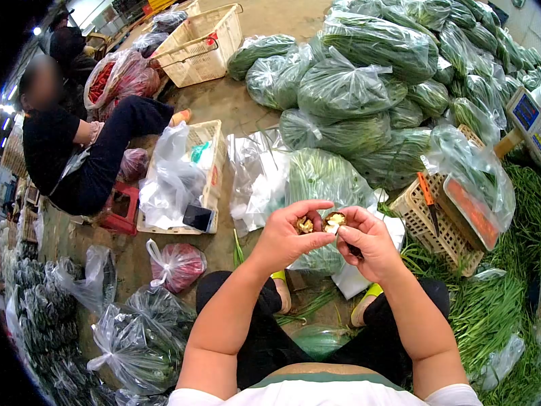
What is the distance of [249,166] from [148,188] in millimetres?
442

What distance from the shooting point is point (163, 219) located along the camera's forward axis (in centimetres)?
73.8

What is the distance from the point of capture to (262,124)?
949 mm

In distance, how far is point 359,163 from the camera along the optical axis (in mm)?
702

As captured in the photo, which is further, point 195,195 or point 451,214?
point 195,195

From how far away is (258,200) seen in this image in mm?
737

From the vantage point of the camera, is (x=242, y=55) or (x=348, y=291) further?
(x=242, y=55)

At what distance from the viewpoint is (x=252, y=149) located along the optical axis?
90.6cm

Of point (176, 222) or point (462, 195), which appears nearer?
point (462, 195)

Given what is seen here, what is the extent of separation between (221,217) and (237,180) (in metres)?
0.17

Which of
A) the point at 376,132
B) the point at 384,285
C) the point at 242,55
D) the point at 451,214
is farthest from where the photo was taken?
the point at 242,55

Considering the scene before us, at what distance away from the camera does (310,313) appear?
2.143 feet

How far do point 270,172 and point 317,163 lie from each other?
0.711ft

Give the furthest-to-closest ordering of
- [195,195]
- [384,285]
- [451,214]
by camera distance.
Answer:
1. [195,195]
2. [451,214]
3. [384,285]

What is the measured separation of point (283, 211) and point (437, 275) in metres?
0.68

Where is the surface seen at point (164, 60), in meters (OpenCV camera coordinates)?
(-0.678, -0.863, 0.925)

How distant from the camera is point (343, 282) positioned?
2.098 ft

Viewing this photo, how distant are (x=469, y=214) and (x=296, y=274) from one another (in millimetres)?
609

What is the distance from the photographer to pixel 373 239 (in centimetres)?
24.2

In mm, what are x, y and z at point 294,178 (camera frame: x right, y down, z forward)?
(76, -80, 658)

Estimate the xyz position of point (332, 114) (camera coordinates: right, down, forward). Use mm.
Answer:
(192, -284, 601)

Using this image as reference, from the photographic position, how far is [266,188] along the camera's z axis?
2.559 feet

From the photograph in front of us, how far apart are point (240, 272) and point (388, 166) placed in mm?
662
